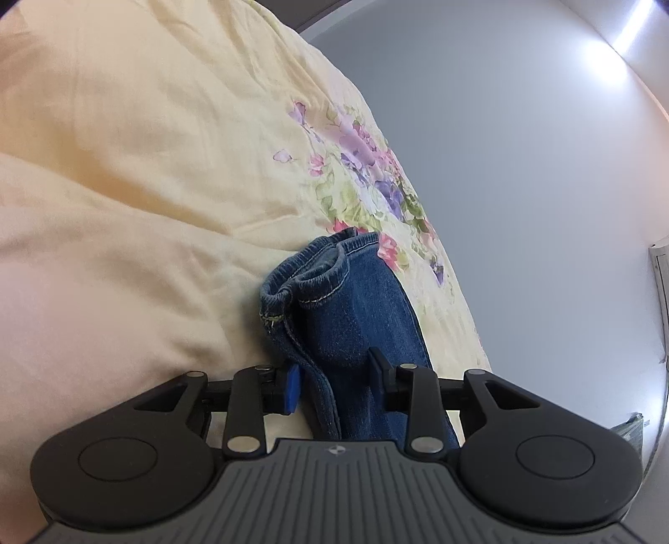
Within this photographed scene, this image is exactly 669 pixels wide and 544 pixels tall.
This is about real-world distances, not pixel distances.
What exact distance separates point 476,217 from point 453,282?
1.26 metres

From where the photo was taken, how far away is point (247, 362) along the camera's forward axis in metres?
0.12

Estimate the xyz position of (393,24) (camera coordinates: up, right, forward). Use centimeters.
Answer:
(201.8, 44.4, 182.0)

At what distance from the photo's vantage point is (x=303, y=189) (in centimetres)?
23.4

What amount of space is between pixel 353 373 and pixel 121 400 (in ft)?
0.32

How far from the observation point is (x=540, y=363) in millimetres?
1702

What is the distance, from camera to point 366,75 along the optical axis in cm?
197.5

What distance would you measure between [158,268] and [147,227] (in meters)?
0.02

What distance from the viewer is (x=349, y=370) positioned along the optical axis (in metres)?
0.13

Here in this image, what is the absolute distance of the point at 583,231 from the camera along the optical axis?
1.50 meters

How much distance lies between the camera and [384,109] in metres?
1.96

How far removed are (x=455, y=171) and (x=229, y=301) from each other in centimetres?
200.1

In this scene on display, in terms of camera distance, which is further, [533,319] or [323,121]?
[533,319]

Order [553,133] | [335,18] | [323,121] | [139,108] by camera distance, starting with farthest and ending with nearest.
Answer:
[335,18]
[553,133]
[323,121]
[139,108]

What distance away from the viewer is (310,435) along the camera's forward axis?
0.13 meters

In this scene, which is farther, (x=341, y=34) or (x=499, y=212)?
(x=341, y=34)

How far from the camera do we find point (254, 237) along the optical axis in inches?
6.27

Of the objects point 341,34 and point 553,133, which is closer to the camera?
point 553,133

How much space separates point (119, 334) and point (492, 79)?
7.683 feet

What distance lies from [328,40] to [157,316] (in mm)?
2850

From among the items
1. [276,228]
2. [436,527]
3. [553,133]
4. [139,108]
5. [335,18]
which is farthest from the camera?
[335,18]

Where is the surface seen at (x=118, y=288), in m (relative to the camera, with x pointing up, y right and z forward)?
(-0.003, -0.068, 0.080)

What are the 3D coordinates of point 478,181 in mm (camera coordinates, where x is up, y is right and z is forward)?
(622, 895, 1761)
